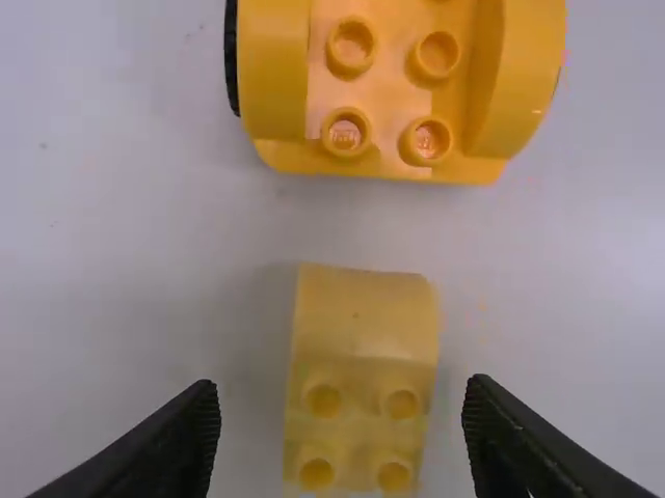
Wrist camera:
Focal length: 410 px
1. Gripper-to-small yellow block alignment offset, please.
right 0.3 centimetres; up 1.9 centimetres
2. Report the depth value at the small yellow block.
~8.1 centimetres
